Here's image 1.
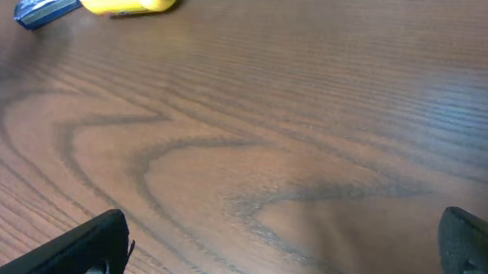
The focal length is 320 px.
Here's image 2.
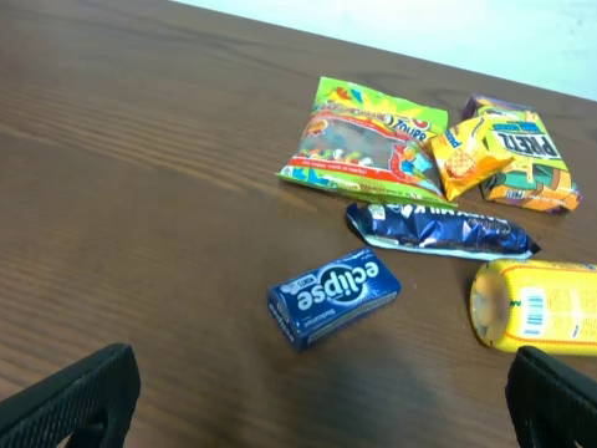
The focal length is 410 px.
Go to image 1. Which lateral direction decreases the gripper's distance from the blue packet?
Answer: left
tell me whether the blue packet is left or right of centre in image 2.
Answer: right
